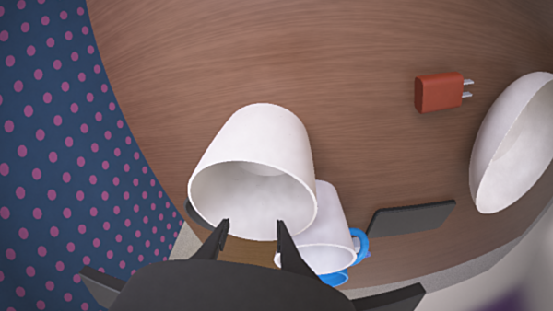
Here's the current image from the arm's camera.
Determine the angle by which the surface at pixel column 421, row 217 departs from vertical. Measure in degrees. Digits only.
90
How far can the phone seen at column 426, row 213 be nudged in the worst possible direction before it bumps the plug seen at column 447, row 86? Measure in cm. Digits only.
14.1
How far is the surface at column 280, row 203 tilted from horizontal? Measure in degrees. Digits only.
87
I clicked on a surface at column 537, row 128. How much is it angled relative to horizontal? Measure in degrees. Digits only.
46
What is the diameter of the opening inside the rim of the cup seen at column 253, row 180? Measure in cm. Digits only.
8.5
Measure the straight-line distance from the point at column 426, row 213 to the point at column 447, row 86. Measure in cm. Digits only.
19.4
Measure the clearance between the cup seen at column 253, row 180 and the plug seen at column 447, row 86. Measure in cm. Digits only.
10.2
